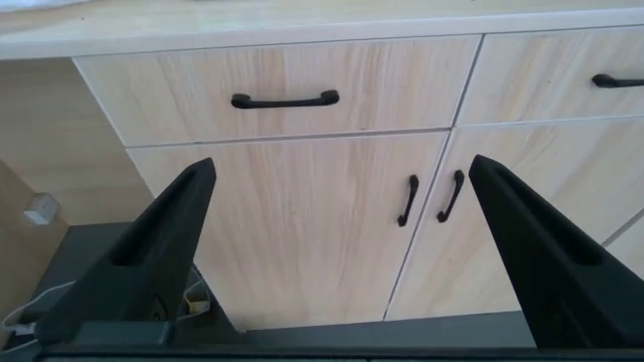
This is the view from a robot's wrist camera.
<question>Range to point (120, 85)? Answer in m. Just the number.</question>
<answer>0.385</answer>
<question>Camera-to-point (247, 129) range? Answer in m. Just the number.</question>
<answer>0.455</answer>
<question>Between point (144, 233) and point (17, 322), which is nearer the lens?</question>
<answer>point (144, 233)</answer>
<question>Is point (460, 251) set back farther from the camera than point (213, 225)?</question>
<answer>yes</answer>
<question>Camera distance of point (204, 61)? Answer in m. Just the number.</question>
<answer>0.372</answer>
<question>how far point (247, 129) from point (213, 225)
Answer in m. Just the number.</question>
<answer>0.250</answer>
